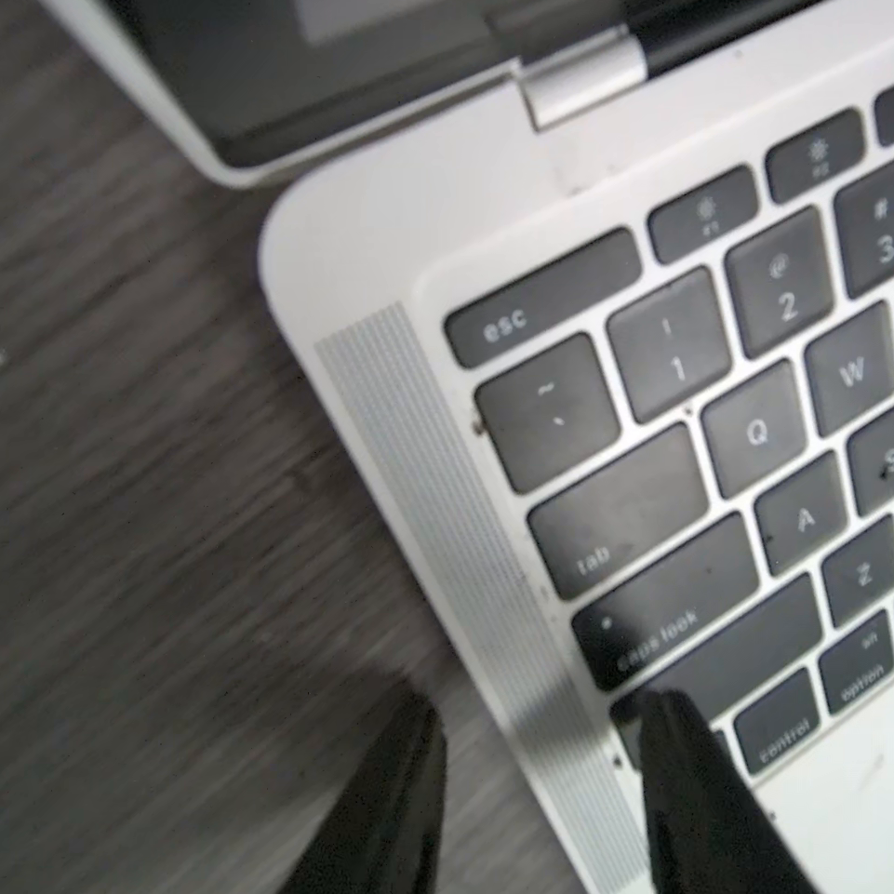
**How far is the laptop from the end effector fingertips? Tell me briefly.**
Something like 80 millimetres.

